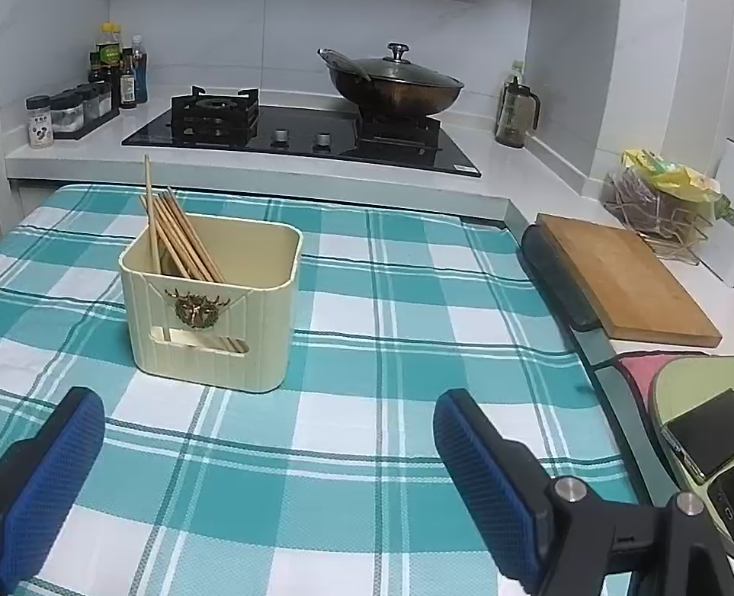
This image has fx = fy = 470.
Depth difference? the dark lidded wok seen at <392, 86> vs. the rectangular wooden cutting board seen at <625, 278>. In cm, please. Tell me briefly.
=> 30.0 centimeters.
What margin of depth does the hob stand dark sauce bottles seen at <117, 72> have over the teal-and-white checked tablecloth seen at <350, 495>? In cm, please. Tell me briefly.
=> 66.7 centimeters.
From where the camera sits, does pixel <373, 375> lie nearer than pixel <175, 371>?
=> no
